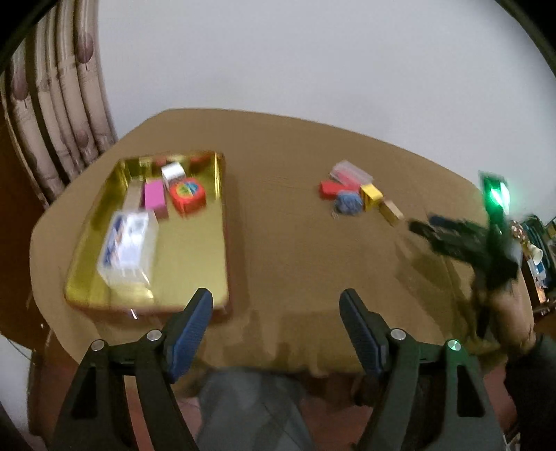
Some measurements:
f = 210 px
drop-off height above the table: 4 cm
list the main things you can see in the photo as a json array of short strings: ["table", "open box", "small colored blocks", "gripper fingers", "curtain", "robotic device", "person's arm"]
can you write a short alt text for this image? a gripper's view of a wooden table with an open box on the left and a few small colorful items towards the back.
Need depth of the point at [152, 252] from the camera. 8.6 inches
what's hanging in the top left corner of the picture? a light-colored curtain
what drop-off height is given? 4 cm
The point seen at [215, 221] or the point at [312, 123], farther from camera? the point at [312, 123]
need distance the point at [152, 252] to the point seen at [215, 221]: 3.7 inches
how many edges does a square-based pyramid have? 8 edges
